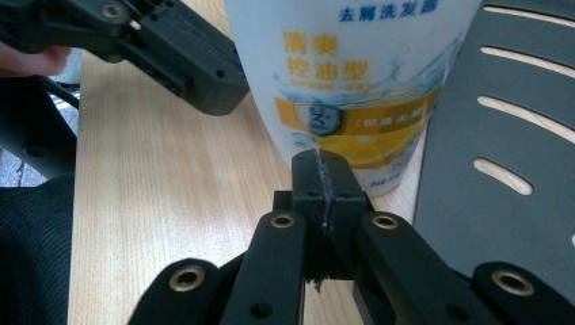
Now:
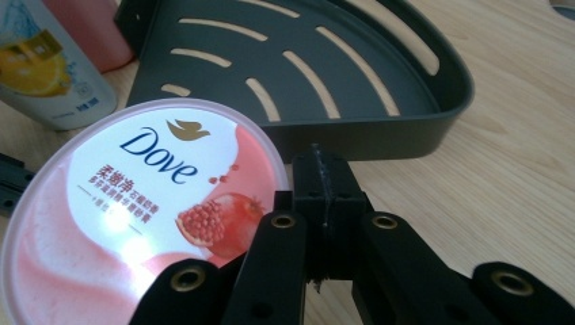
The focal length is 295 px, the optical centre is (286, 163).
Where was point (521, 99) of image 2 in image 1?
out of view
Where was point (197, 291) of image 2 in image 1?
on the gripper
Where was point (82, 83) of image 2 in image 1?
[407, 155]
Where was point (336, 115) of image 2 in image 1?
out of view
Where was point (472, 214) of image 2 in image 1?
out of view
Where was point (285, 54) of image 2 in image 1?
out of view
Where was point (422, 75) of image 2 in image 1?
out of view
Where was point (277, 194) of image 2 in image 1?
on the gripper
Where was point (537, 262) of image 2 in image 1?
out of view
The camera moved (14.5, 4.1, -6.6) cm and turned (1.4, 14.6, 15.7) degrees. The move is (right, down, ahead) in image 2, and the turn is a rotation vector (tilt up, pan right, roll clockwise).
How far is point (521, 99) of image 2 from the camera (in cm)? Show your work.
Match in image 1: out of view, so can't triangulate
Estimated depth ≈ 20.2 cm
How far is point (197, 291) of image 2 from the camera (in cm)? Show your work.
Match in image 1: it moves with the camera, so can't triangulate
Estimated depth ≈ 5.5 cm
